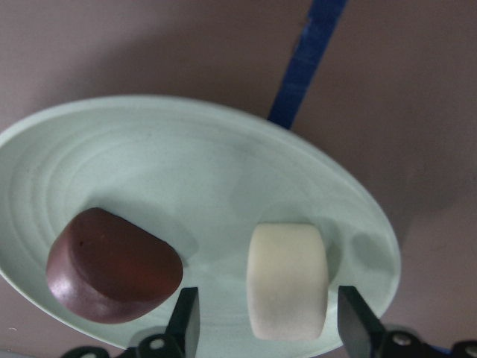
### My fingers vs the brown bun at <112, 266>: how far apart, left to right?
Left: 0.07 m.

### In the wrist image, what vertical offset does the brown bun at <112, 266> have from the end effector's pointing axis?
Up: 0.02 m.

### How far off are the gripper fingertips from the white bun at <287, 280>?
~0.02 m.

